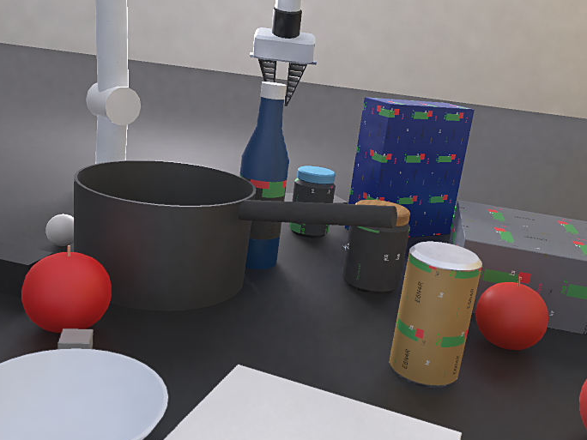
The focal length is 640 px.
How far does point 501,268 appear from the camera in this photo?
0.742 meters

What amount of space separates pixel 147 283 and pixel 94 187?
17.0cm

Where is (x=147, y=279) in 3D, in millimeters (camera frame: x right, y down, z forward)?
(-149, 60, 660)

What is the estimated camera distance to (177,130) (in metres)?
1.686

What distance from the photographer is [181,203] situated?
2.744 ft

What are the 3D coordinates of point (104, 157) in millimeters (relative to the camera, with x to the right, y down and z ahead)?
(-303, -100, 1033)

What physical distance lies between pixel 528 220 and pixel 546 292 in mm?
156

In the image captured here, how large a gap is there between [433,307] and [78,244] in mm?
379

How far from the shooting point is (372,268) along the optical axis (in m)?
0.771

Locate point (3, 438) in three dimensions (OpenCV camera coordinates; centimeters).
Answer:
(-19.9, 15.0, 44.7)

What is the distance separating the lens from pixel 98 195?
64.8 centimetres

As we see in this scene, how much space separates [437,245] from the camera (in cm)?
59.7

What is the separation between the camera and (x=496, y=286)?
2.236 ft

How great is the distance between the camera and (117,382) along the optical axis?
50.6 centimetres

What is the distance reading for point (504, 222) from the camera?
838 mm
